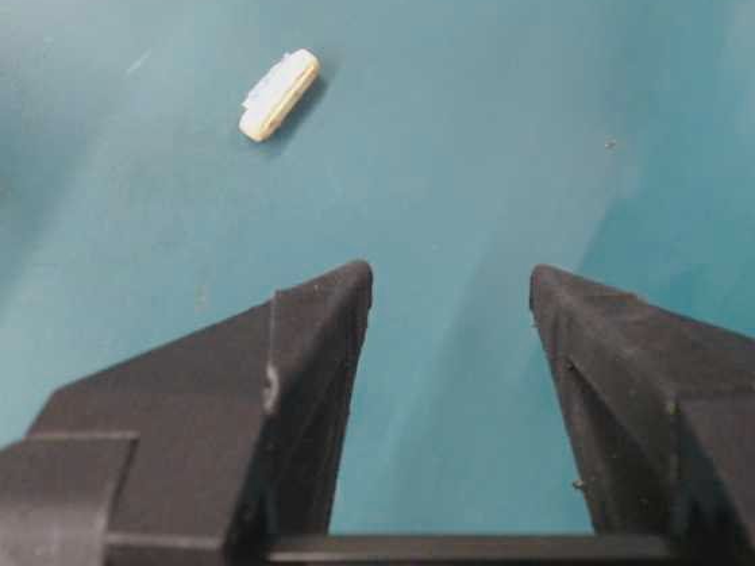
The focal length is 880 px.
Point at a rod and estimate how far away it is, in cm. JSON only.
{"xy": [280, 95], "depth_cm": 20.8}
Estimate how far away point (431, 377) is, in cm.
20.3
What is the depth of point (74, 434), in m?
0.07
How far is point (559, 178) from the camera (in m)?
0.22
